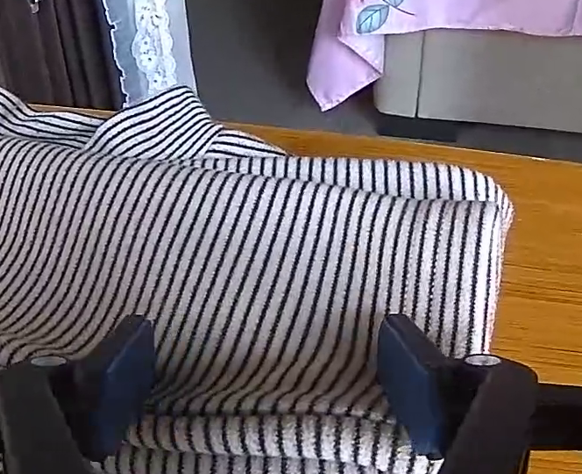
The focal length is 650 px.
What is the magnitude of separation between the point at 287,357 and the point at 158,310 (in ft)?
0.125

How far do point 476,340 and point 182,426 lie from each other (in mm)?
71

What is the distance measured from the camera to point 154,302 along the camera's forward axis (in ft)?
0.580

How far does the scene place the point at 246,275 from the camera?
0.181m

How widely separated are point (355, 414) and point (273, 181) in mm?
82

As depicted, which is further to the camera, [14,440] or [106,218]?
[106,218]

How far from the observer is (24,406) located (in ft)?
0.268

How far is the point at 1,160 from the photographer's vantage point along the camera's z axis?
218mm

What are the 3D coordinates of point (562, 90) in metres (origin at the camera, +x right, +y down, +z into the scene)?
(0.495, -0.256, 1.099)

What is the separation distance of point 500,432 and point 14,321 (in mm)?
139

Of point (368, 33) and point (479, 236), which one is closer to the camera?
point (479, 236)

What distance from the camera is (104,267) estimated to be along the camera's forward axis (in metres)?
0.186

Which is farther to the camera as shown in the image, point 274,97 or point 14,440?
point 274,97

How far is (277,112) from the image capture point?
1.362m

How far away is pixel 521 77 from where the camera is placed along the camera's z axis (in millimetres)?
1098

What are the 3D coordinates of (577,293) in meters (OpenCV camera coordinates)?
(0.098, 0.021, 0.210)

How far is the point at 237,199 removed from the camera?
0.651 ft

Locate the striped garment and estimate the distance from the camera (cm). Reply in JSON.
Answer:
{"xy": [116, 251], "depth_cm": 18.9}
